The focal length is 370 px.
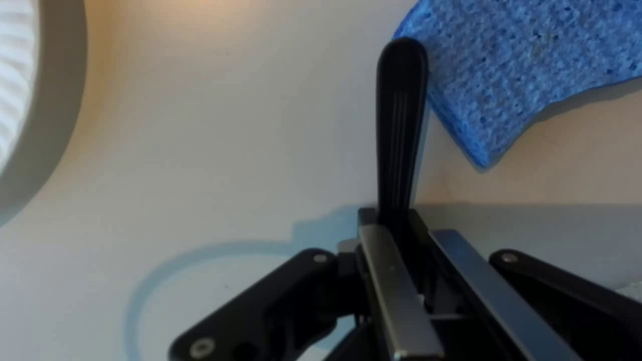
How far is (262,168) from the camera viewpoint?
164 mm

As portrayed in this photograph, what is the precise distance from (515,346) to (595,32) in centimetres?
11.8

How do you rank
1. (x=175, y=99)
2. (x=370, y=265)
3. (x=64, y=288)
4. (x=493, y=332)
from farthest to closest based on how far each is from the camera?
(x=64, y=288)
(x=175, y=99)
(x=370, y=265)
(x=493, y=332)

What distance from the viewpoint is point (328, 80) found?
0.509 ft

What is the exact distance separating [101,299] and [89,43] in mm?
118

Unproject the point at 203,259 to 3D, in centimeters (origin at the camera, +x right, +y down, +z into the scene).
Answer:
(-5.6, 3.6, 17.4)

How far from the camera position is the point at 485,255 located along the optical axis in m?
0.17

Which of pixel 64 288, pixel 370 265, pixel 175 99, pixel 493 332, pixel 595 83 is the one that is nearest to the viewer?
pixel 493 332

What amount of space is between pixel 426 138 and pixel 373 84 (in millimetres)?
32

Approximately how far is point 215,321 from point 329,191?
8.8cm

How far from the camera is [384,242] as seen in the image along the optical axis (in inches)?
4.77

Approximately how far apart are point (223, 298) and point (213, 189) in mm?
54

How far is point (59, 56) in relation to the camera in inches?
5.88

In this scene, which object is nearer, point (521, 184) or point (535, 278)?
point (535, 278)

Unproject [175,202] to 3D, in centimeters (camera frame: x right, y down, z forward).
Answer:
(-6.7, 0.9, 16.8)

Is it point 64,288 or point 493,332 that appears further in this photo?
point 64,288

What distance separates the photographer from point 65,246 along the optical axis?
0.569ft

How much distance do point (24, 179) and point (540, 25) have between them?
0.709 feet

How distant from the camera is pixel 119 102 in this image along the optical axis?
0.16 m

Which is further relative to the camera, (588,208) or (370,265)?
(588,208)

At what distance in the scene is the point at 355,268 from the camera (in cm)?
11.7

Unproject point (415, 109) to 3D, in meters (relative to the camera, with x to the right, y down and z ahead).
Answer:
(0.033, -0.026, 0.130)

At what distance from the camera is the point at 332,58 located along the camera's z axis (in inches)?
6.03
